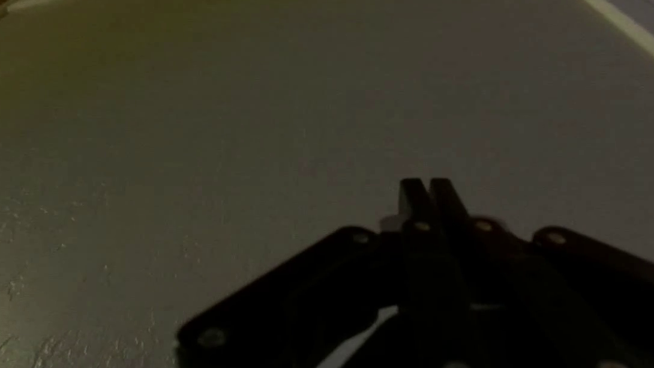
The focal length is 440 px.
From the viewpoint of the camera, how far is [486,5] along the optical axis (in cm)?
54.7

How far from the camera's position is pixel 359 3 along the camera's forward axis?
26.19 inches

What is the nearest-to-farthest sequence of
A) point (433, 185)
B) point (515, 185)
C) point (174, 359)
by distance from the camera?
point (174, 359)
point (433, 185)
point (515, 185)

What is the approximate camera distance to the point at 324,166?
38.7 cm

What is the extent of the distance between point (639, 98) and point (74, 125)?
63.0cm

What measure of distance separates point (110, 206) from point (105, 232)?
3.6 cm

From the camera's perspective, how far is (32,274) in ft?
1.26

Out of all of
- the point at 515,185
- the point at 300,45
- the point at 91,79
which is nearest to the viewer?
the point at 515,185

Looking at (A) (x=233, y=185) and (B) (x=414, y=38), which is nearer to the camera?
(A) (x=233, y=185)

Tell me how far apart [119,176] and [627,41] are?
525 mm

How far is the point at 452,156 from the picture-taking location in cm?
35.4

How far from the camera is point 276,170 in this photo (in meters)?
0.40

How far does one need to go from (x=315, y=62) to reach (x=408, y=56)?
0.12 meters

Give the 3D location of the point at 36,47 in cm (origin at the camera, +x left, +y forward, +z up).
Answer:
(59.7, 93.3, 28.3)

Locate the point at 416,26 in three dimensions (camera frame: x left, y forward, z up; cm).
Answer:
(-11.5, 55.3, 20.2)

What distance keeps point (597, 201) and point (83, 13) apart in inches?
45.46

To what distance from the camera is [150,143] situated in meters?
0.50

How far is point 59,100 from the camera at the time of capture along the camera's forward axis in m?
0.67

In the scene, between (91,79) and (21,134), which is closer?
(21,134)

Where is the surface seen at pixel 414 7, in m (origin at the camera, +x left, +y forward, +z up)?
(-0.121, 0.600, 0.245)

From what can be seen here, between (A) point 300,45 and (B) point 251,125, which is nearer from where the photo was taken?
(B) point 251,125

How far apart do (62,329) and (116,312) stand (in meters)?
0.04

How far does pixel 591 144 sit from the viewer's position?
32.5 centimetres
